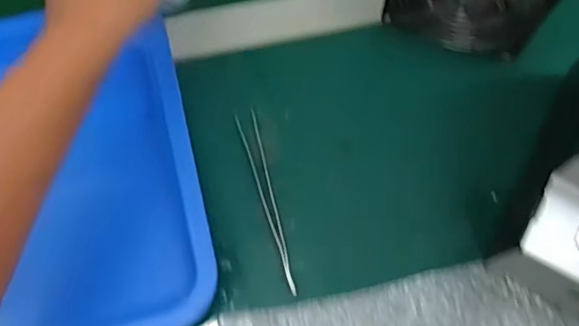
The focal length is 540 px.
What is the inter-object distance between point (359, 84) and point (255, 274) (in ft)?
0.65

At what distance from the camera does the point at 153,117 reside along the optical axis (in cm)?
44.6

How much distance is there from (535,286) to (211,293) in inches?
9.16

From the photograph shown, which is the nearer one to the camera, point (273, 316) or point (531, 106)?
point (273, 316)

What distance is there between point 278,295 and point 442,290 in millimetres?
117

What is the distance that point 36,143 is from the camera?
0.30 m

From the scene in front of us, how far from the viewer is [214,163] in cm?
42.0

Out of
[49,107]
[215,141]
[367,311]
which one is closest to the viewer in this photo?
[49,107]

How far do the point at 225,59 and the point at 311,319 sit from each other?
22.2 centimetres

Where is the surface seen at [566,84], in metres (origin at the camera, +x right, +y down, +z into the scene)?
(0.219, -0.062, 0.411)

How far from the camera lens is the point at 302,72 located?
1.548ft

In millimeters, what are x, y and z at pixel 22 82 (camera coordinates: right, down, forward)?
(-139, -42, 288)

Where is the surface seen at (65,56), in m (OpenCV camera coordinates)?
(-0.122, -0.058, 0.301)

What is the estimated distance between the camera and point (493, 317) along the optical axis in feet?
1.25

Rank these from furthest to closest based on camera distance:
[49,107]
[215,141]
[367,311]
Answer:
[215,141] → [367,311] → [49,107]

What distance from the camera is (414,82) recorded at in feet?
1.57

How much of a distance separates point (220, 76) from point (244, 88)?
0.074 ft

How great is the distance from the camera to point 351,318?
0.39m

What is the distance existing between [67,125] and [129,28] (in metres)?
0.07

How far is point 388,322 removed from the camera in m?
0.38

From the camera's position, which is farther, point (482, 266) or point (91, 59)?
point (482, 266)

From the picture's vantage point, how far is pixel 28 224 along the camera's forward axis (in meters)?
0.31

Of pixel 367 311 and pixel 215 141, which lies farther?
pixel 215 141
